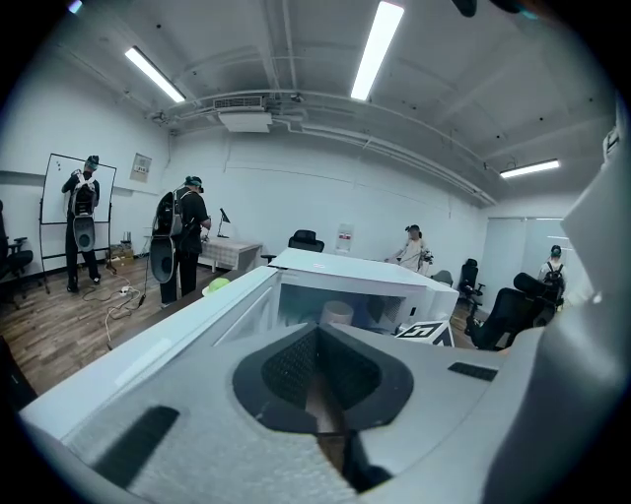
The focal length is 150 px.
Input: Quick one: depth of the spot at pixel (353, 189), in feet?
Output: 8.5 feet
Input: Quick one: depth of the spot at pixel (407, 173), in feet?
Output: 8.4 feet
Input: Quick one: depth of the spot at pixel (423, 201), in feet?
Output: 8.7 feet
